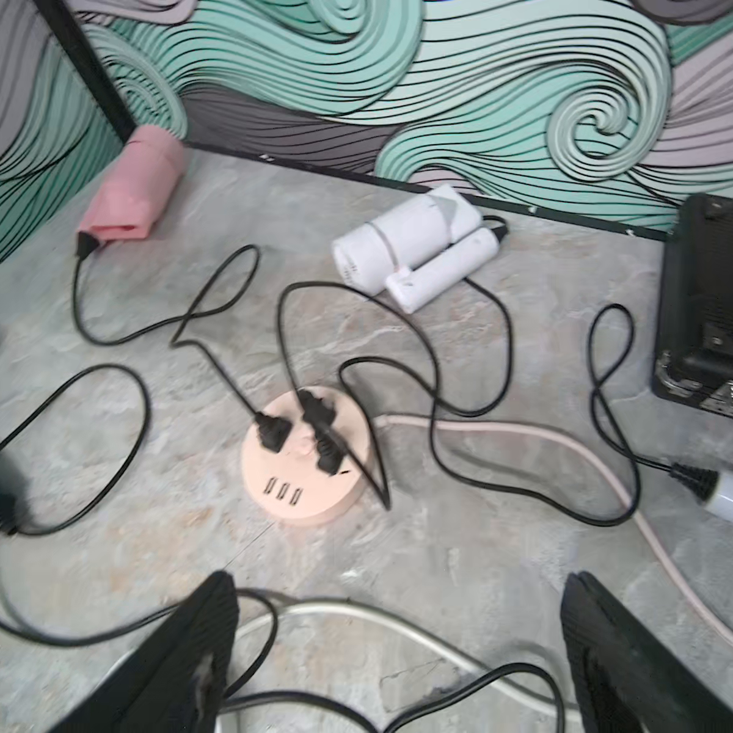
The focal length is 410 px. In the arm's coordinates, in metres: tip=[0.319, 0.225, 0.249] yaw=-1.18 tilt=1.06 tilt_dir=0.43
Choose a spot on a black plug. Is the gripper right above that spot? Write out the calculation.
Black plug: pixel (275, 429)
Going straight down, the gripper lands at: (418, 641)
Offset right in the picture: about -0.112 m
Offset up in the picture: about 0.134 m
Picture right, in the arm's axes = (cos(yaw), sin(yaw)) = (cos(-1.18), sin(-1.18)) = (0.381, -0.925)
Picture up, in the arm's axes = (-sin(yaw), cos(yaw)) = (0.925, 0.381)
Move = offset right * picture right + offset up * picture up = -0.112 * (0.381, -0.925) + 0.134 * (0.925, 0.381) = (0.081, 0.155) m
Target = tip + move = (0.319, 0.225) + (0.081, 0.155) = (0.400, 0.380) m
Length of the move = sqrt(0.081^2 + 0.155^2) = 0.175 m
Lined up (within 0.02 m)? 0.175 >= 0.02, so no
